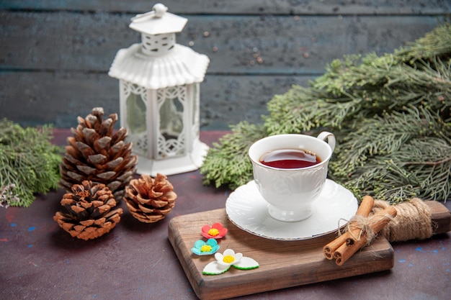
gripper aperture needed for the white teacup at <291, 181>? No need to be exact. 94 mm
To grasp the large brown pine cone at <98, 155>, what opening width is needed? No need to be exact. 84 mm
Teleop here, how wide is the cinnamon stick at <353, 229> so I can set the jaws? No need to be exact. 13 mm
